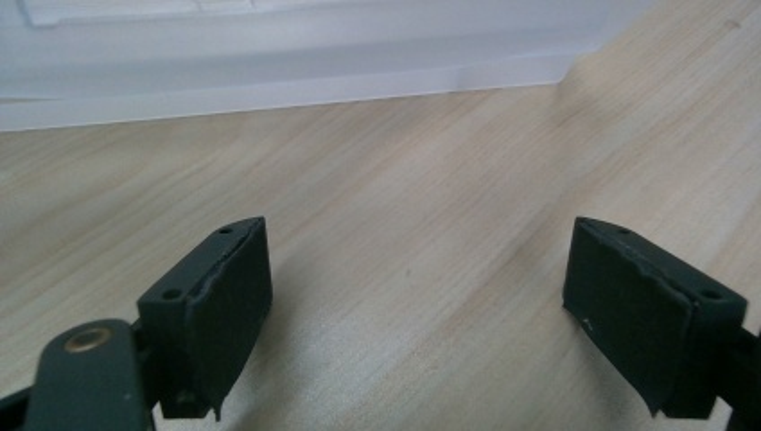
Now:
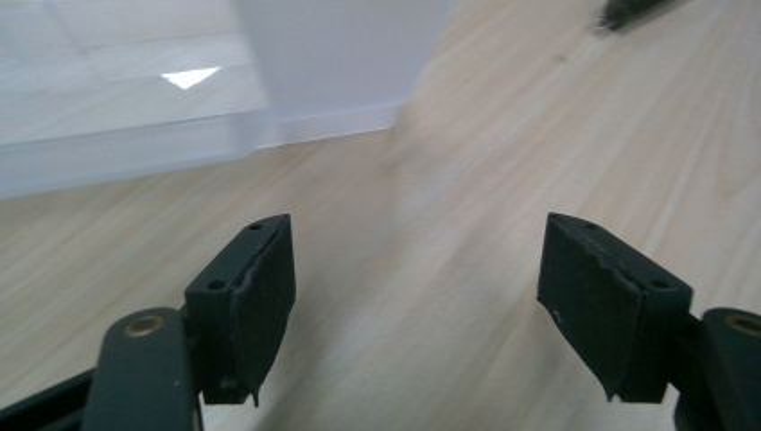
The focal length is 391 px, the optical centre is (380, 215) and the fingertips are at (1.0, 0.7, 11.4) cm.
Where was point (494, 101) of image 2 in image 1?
[664, 63]
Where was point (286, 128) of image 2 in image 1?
[458, 75]
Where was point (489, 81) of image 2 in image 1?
[656, 44]
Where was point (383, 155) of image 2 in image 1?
[553, 109]
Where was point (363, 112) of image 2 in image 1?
[542, 61]
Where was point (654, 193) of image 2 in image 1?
out of view
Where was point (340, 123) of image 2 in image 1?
[514, 72]
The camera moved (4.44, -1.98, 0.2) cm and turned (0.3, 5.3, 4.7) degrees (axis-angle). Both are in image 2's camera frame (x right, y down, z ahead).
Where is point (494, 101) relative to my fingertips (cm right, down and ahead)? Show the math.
Same point in image 1: (664, 63)
Lens distortion: small
With the camera's turn undone = (664, 63) rotated by (-0.3, -5.3, -4.7) degrees = (599, 54)
Disparity in x = 599 - 494 = 105 px
Pixels from centre = 599 - 380 = 219 px
Depth = (focal length · move right - pixels from centre · move ahead) / disparity = (391 · 4.44 - 219 · 0.2) / 105 = (1736.04 - 43.8) / 105 = 1692.24 / 105 = 16.1 cm
Right of the camera = (x - centre x) · depth / focal length = (494 - 380) · 16.1 / 391 = 4.7 cm
Down from the camera = (y - centre y) · depth / focal length = (101 - 215) · 16.1 / 391 = -4.7 cm
Offset = (right, down, depth) - fingertips = (4.7, -4.7, 16.1) - (1.0, 0.7, 11.4) = (3.7, -5.4, 4.7) cm
Between the fingers? no
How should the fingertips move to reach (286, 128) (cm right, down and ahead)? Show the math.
Same point in image 1: (458, 75)
Lens distortion: small
With the camera's turn undone = (458, 75) rotated by (-0.3, -5.3, -4.7) degrees = (409, 75)
Disparity in x = 409 - 286 = 123 px
Pixels from centre = 409 - 380 = 29 px
Depth = (focal length · move right - pixels from centre · move ahead) / disparity = (391 · 4.44 - 29 · 0.2) / 123 = (1736.04 - 5.8) / 123 = 1730.24 / 123 = 14.1 cm
Right of the camera = (x - centre x) · depth / focal length = (286 - 380) · 14.1 / 391 = -3.4 cm
Down from the camera = (y - centre y) · depth / focal length = (128 - 215) · 14.1 / 391 = -3.1 cm
Offset = (right, down, depth) - fingertips = (-3.4, -3.1, 14.1) - (1.0, 0.7, 11.4) = (-4.4, -3.8, 2.7) cm
Between the fingers? no
